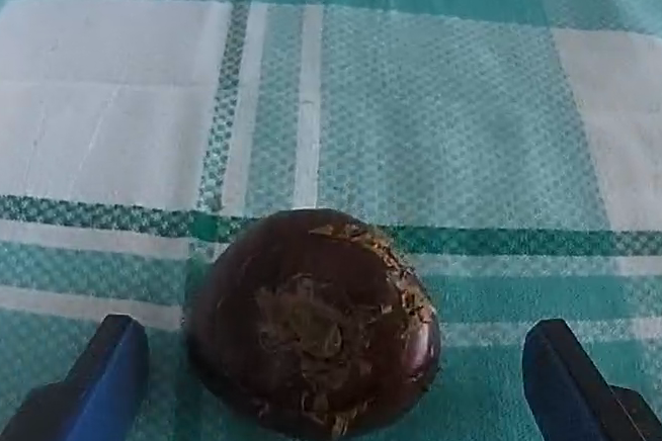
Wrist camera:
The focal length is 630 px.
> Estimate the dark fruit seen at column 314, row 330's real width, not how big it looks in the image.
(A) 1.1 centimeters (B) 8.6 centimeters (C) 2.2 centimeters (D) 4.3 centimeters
D
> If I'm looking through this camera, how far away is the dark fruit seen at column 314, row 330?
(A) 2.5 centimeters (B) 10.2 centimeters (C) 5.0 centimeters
B
